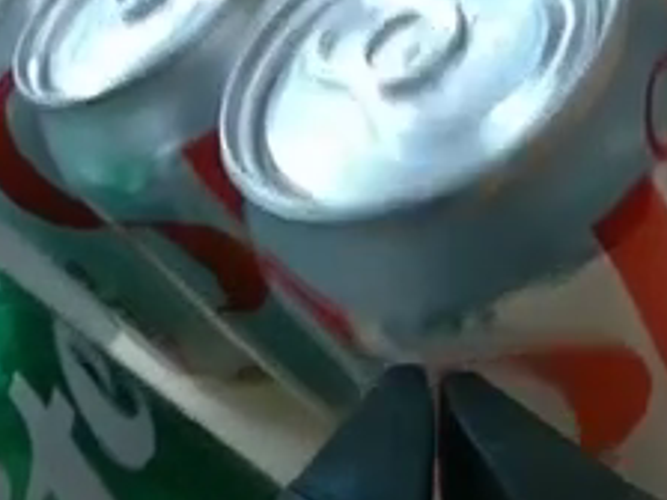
Input: Distance of the spot at [4, 328] from the lens?
Output: 151 mm, roughly.
Input: Could you check which is nearer to the camera, the spot at [665, 31] or the spot at [323, 391]?
Output: The spot at [665, 31] is nearer the lens.
Input: Guess how far the spot at [492, 209] is from the lens.
Output: 112 mm from the camera.
Input: How far away from the viewer does the spot at [361, 337] sit?
Output: 130 mm from the camera.
Input: Tell me the distance between the camera and the spot at [406, 141].
Output: I'd say 117 mm.
Input: How far back from the lens is the spot at [320, 99]?
Output: It's roughly 129 mm from the lens.
